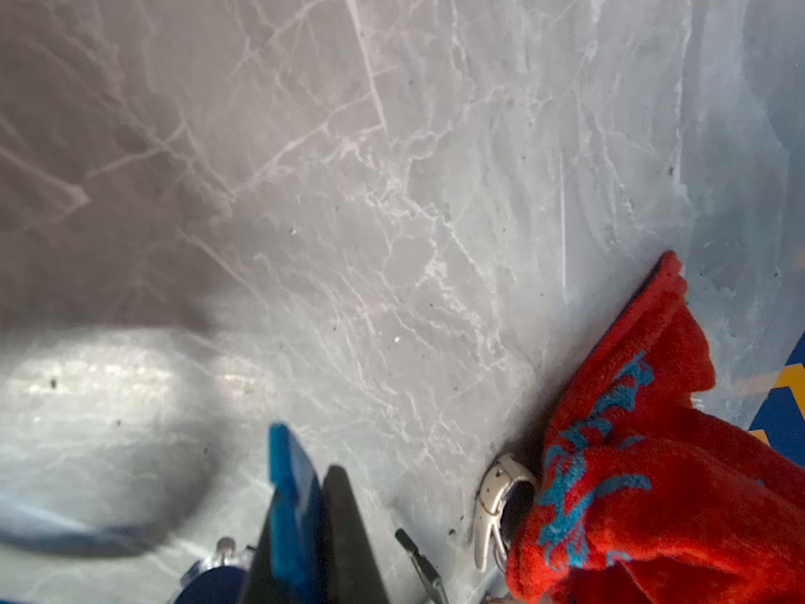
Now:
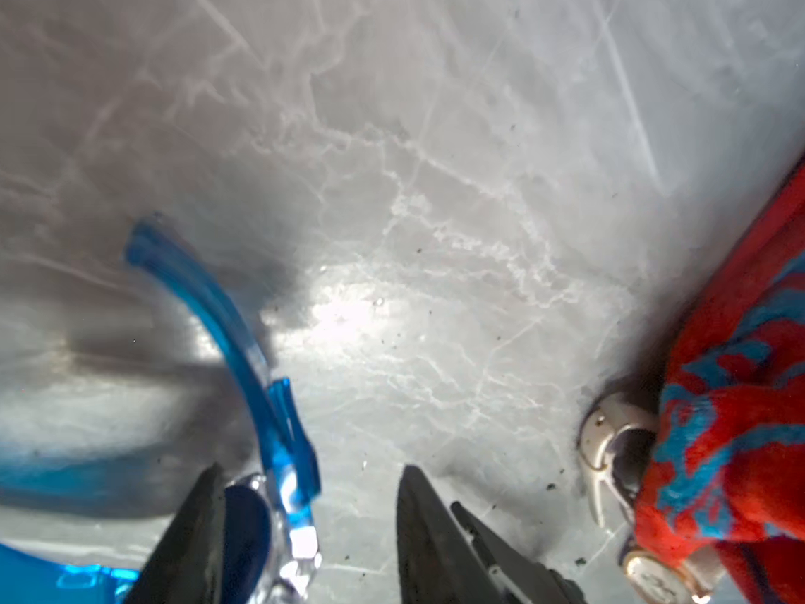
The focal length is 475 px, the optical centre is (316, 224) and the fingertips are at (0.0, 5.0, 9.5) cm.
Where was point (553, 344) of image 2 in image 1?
[484, 402]
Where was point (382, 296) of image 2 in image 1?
[400, 335]
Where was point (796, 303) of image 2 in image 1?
[626, 396]
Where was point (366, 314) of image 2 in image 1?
[386, 348]
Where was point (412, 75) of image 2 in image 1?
[463, 178]
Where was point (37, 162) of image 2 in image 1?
[235, 167]
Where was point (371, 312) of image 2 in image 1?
[389, 347]
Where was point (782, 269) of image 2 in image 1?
[619, 370]
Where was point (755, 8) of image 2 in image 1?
[628, 193]
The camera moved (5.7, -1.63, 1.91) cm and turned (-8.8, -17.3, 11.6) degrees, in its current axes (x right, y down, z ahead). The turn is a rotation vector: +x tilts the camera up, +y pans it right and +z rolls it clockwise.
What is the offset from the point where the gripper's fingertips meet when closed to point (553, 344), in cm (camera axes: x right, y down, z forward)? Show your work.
In image 1: (484, 402)
Lens distortion: small
Corrected for the turn = (484, 402) rotated by (8.8, 17.3, -11.6) degrees = (690, 290)
Parallax in x = 690 - 553 = 137 px
Pixels from centre = 690 - 316 = 374 px
Depth = (focal length × move right - pixels from centre × move ahead) / parallax = (475 × 5.7 - 374 × 1.91) / 137 = (2707.5 - 714.34) / 137 = 1993.16 / 137 = 14.5 cm
Right of the camera ≈ 7.2 cm
Down from the camera ≈ 3.5 cm
Offset = (right, down, depth) - fingertips = (7.2, 3.5, 14.5) - (0.0, 5.0, 9.5) = (7.2, -1.5, 5.0) cm
Between the fingers? no
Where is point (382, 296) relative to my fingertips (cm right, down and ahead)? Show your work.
In image 1: (400, 335)
Lens distortion: small
Corrected for the turn = (400, 335) rotated by (8.8, 17.3, -11.6) degrees = (573, 232)
Parallax in x = 573 - 382 = 191 px
Pixels from centre = 573 - 316 = 257 px
Depth = (focal length × move right - pixels from centre × move ahead) / parallax = (475 × 5.7 - 257 × 1.91) / 191 = (2707.5 - 490.87) / 191 = 2216.63 / 191 = 11.6 cm
Right of the camera ≈ 1.6 cm
Down from the camera ≈ 1.6 cm
Offset = (right, down, depth) - fingertips = (1.6, 1.6, 11.6) - (0.0, 5.0, 9.5) = (1.6, -3.4, 2.1) cm
Between the fingers? no
